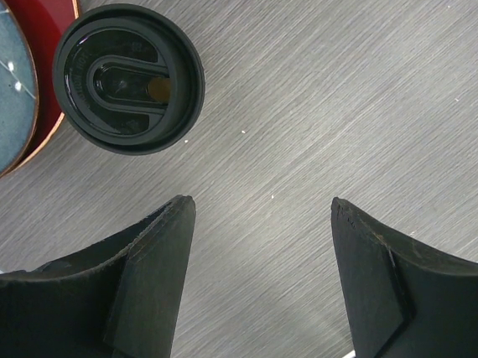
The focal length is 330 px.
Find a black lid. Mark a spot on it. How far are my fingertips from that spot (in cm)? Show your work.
Where the fingertips would meet: pixel (261, 202), depth ~ 14.9 cm
Black lid: pixel (129, 80), depth ~ 18.7 cm
Ahead = object depth - fingertip depth = 18.7 - 14.9 = 3.8 cm
Right of the fingertips ~ -7.6 cm
Down from the fingertips ~ -6.5 cm
Straight-line distance = sqrt(ahead**2 + right**2 + down**2) = sqrt(3.8**2 + (-7.6)**2 + (-6.5)**2) = 10.7 cm
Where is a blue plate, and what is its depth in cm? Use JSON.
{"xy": [18, 71], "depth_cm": 27.3}
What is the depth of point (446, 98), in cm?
31.7
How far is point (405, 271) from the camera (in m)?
0.071
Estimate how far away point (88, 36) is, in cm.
17.8
